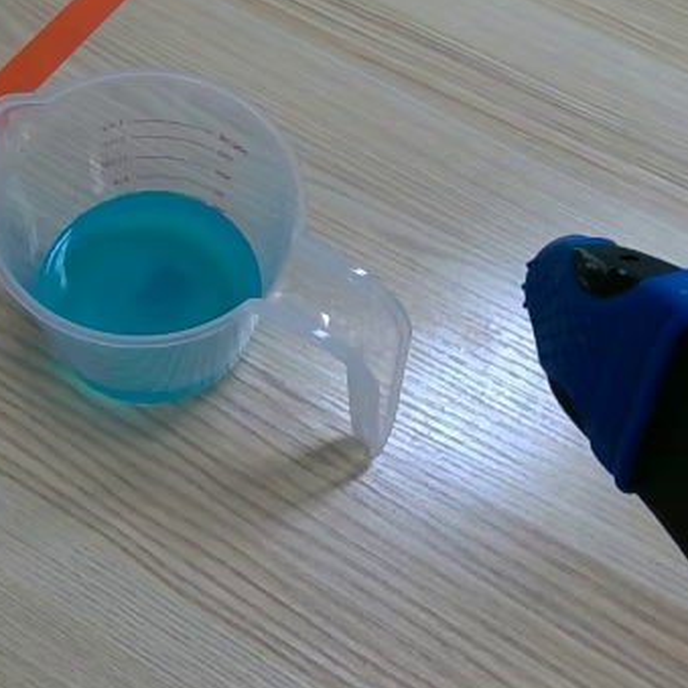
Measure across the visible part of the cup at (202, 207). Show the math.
Real size ~ 10.8 cm
Edge pixels: (160, 399), (229, 90)
Size in pixels = sqrt((229 - 160)**2 + (399 - 90)**2) = 317 px
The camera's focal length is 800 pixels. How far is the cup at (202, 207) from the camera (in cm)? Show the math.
Distance from the camera = focal length * real size / size in pixels = 800 * 10.8 / 317 = 27.3 cm
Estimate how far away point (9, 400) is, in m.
0.286
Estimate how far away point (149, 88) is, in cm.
25.6
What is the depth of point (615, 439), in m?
0.095
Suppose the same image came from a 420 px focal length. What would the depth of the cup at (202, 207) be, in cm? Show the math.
Distance from the camera = focal length * real size / size in pixels = 420 * 10.8 / 317 = 14.3 cm
